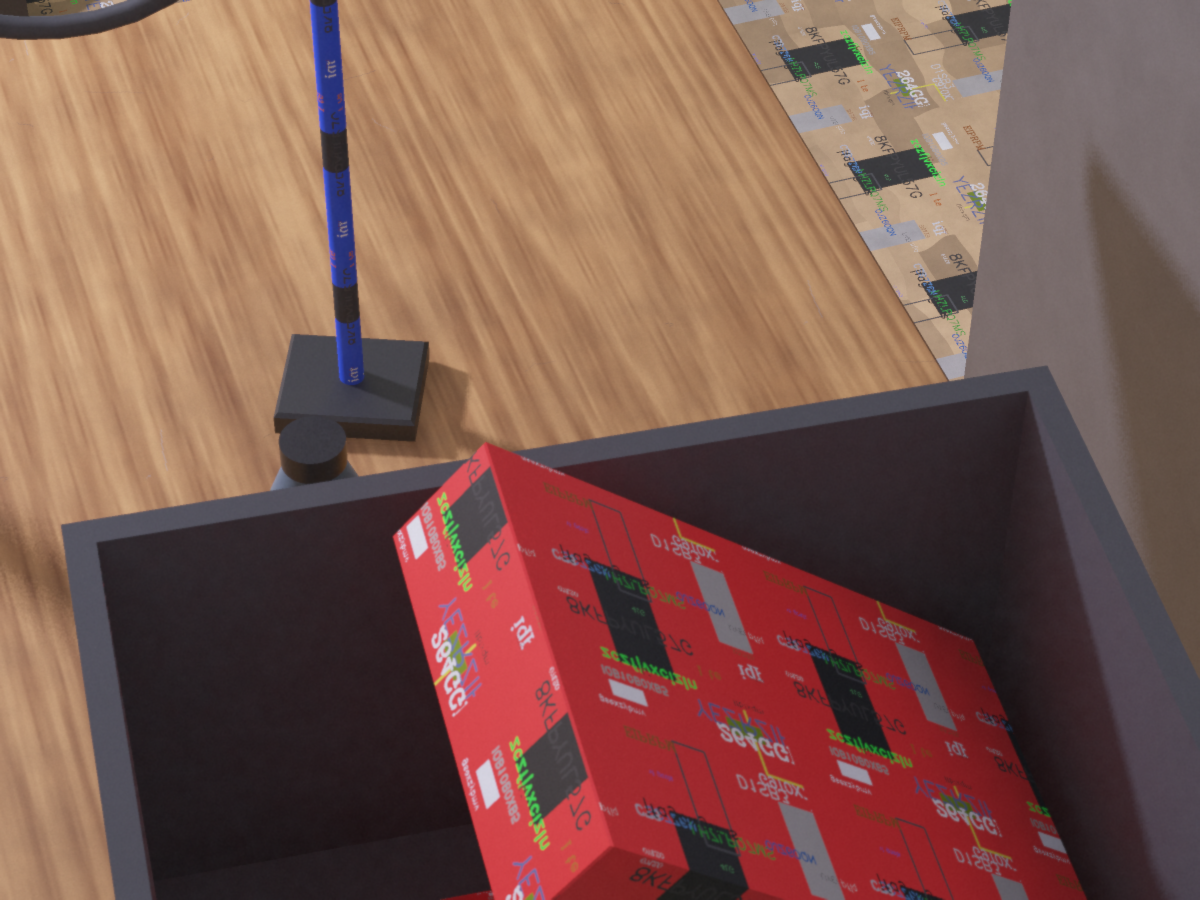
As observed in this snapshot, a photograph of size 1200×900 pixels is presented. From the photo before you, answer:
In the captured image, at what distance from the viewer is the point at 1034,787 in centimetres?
121.7

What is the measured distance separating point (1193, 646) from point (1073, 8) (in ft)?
1.368

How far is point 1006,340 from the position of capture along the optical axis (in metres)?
2.132

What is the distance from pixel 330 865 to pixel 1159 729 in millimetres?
386

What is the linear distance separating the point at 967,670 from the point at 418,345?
15.65 inches

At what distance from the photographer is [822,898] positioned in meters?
1.049

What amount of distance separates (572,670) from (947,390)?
250mm

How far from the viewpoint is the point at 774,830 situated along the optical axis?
1.058m

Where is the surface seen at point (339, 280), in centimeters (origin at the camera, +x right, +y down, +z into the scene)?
(-12.6, -8.2, 145.5)

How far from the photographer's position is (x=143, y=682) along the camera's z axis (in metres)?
1.213

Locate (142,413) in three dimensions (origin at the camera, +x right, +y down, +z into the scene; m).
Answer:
(-0.230, -0.018, 1.512)

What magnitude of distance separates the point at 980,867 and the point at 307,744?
0.297m

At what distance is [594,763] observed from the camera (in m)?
1.008

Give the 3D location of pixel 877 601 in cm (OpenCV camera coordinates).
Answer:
(11.4, 6.2, 123.5)

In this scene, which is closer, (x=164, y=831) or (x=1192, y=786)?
(x=1192, y=786)

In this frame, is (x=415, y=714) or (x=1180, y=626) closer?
(x=415, y=714)

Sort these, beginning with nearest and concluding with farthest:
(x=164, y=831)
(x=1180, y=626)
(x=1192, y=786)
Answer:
(x=1192, y=786) < (x=164, y=831) < (x=1180, y=626)

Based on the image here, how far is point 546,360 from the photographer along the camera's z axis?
154.0cm

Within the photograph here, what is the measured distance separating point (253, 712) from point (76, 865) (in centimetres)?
13.5

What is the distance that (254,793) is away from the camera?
1.279 m

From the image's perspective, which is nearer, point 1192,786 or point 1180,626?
point 1192,786

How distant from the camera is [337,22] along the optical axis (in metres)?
1.349

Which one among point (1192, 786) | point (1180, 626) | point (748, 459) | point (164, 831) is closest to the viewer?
point (1192, 786)
